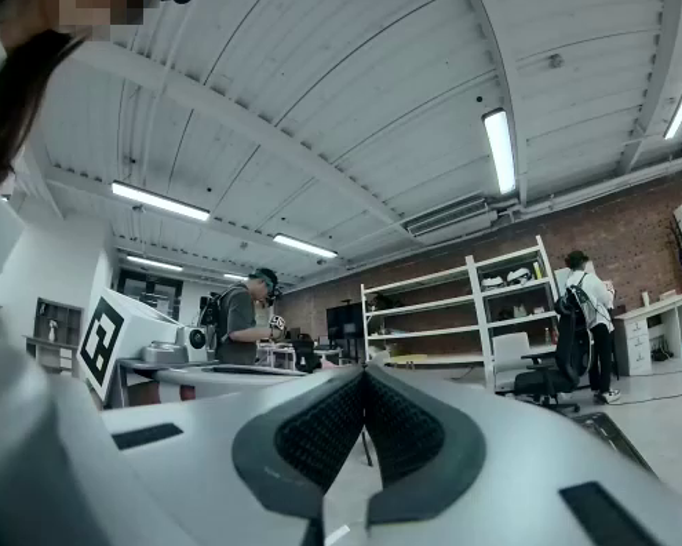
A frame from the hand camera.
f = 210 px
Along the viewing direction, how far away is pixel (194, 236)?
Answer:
141.0 inches
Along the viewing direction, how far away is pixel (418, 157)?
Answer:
80.2 inches
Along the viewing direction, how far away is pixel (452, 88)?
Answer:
48.1 inches
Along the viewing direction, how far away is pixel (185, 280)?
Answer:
194.3 inches
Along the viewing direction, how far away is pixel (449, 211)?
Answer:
106.2 inches
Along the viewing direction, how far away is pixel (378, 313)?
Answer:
140.0 inches
